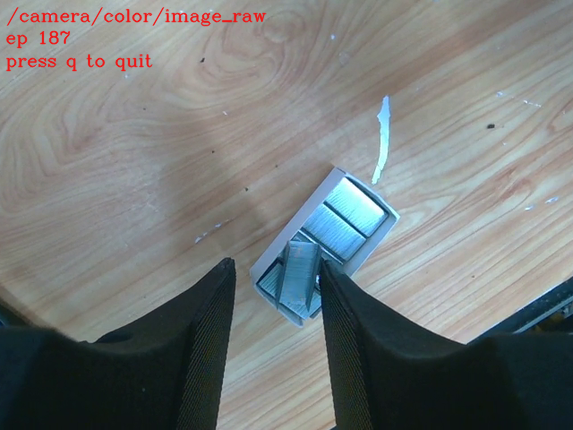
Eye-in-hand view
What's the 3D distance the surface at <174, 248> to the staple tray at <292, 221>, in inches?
1.9 inches.
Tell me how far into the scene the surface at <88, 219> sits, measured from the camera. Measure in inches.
5.6 inches.
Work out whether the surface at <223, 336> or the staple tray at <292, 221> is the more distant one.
The staple tray at <292, 221>.
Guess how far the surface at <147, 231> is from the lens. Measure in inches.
5.8 inches.
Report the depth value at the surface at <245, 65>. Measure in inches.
5.5 inches.
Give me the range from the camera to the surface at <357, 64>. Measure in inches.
5.7 inches.
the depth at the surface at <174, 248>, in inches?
6.0 inches.
